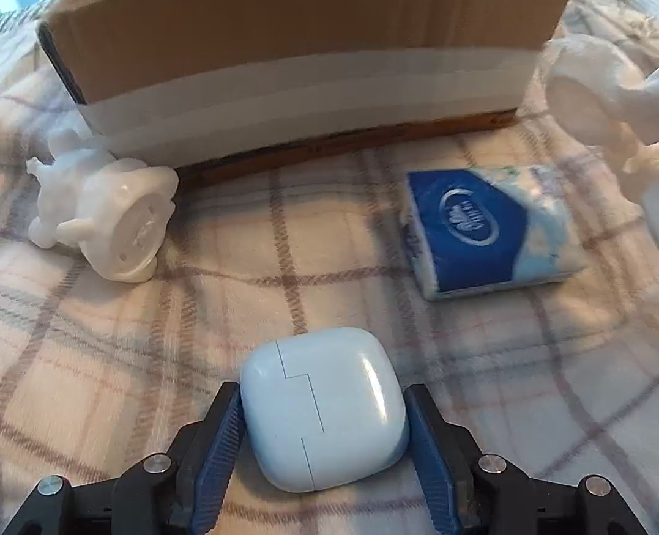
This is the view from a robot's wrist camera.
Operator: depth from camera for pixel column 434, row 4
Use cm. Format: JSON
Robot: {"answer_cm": 11.1}
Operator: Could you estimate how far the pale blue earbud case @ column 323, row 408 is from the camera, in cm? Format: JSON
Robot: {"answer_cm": 9.9}
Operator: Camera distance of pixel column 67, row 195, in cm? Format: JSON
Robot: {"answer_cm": 12.0}
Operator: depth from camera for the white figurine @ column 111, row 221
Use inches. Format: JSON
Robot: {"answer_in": 4.6}
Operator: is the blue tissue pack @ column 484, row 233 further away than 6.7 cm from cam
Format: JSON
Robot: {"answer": true}
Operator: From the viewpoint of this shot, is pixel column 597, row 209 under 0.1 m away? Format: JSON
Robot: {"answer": false}
